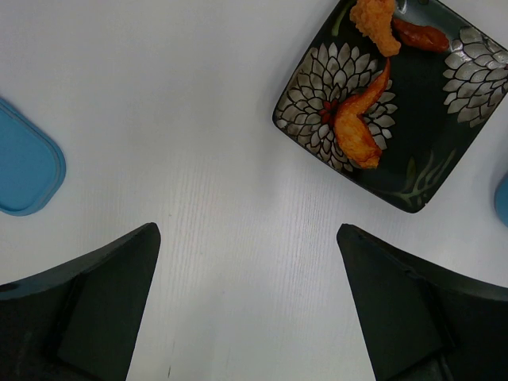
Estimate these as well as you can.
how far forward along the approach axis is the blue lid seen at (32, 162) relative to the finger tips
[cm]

16.5 cm

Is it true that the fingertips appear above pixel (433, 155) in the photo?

no

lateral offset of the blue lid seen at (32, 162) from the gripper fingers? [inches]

9.8 in to the left

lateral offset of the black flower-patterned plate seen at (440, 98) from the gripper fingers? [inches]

7.8 in to the right

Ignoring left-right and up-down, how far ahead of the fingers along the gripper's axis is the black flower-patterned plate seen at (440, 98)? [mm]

208 mm

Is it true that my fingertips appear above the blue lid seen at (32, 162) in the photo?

no

